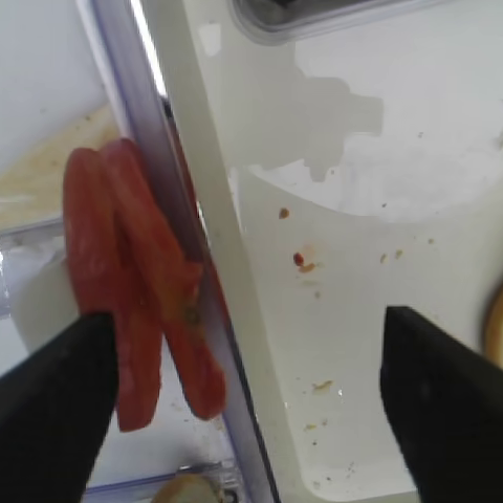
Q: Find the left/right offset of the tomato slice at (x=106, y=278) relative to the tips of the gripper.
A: 4.1 cm to the left
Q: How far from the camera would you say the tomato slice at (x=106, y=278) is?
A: Around 14.7 cm
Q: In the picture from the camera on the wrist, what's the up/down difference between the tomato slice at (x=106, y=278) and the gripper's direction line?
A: 0.3 cm up
